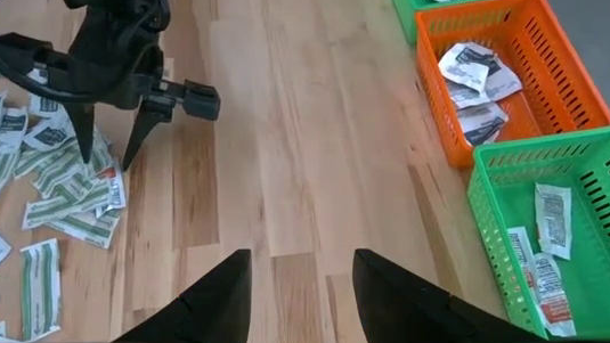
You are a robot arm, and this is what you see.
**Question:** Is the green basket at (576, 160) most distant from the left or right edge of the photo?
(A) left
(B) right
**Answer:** A

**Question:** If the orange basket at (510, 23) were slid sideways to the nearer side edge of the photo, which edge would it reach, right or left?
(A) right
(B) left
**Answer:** A

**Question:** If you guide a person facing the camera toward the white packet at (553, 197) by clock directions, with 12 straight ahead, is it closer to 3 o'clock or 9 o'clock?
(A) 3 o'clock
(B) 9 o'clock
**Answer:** B

